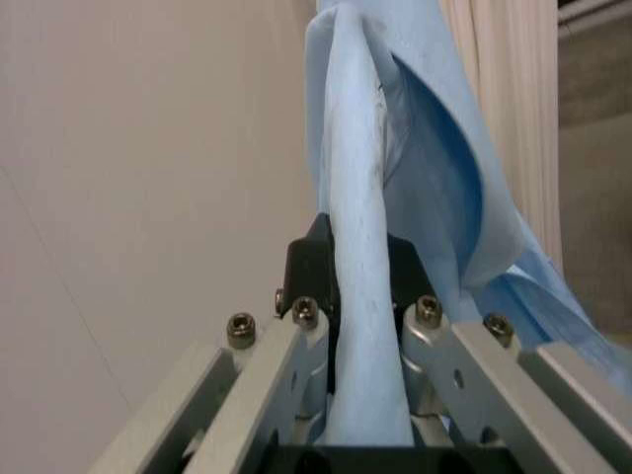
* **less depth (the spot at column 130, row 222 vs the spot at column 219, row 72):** the spot at column 130, row 222
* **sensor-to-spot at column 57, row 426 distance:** 0.41 m
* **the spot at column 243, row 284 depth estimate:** 0.66 m
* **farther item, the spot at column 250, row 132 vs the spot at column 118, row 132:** the spot at column 250, row 132
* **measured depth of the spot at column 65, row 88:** 0.43 m
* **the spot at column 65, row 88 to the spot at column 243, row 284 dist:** 0.37 m
